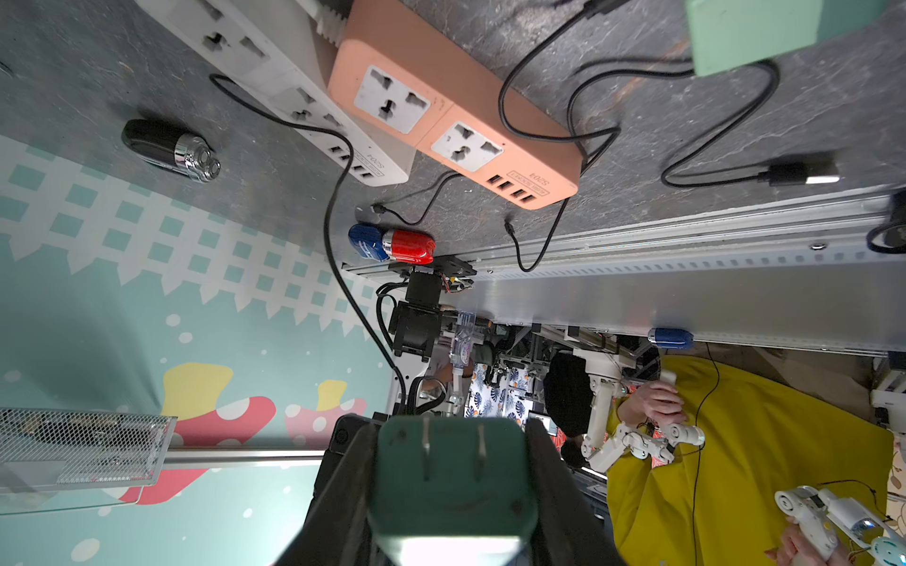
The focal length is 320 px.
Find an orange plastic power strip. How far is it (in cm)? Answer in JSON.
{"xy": [407, 81], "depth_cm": 15.6}
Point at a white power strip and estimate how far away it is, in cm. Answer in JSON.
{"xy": [259, 40], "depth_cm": 15.1}
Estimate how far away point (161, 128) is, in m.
0.300
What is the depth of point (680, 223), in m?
0.276
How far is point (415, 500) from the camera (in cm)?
7.8
